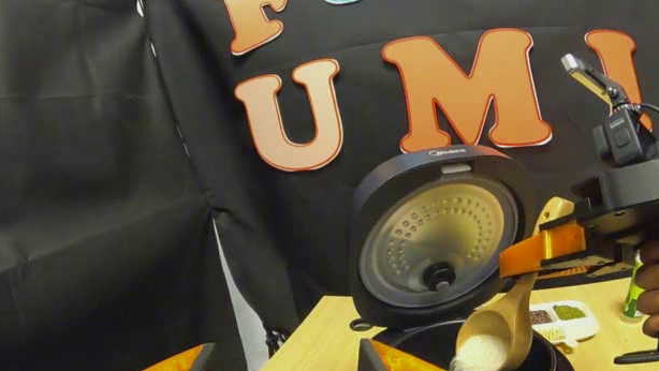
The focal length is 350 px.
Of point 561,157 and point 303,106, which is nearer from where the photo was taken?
point 561,157

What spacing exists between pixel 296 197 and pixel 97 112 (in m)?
0.62

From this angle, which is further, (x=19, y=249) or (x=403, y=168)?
(x=19, y=249)

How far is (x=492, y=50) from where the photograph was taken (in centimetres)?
67.5

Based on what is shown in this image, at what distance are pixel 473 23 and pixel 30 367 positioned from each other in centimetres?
127.7

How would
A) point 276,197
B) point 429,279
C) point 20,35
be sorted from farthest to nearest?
point 276,197, point 20,35, point 429,279

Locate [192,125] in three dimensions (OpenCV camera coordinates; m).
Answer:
(-0.436, -0.224, 1.030)

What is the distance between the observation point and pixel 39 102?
55.7 cm

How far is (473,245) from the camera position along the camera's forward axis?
40.0 cm

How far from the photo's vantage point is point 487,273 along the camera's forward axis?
0.41m

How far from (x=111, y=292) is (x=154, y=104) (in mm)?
657

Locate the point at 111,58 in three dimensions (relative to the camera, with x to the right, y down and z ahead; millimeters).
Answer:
(-626, -446, 803)

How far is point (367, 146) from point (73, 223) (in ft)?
2.42

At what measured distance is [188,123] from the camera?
102.8 centimetres

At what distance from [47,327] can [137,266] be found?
1.049ft

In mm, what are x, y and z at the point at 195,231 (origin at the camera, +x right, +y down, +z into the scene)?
(-423, 164, 1021)

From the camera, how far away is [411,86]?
0.77m

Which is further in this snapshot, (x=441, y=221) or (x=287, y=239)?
(x=287, y=239)

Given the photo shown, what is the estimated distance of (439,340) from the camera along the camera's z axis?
0.42 meters

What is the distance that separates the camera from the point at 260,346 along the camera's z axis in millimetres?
1238

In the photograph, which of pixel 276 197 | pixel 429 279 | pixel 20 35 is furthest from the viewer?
pixel 276 197

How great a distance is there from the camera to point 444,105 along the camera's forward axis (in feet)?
2.45

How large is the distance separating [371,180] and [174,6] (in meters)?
1.09
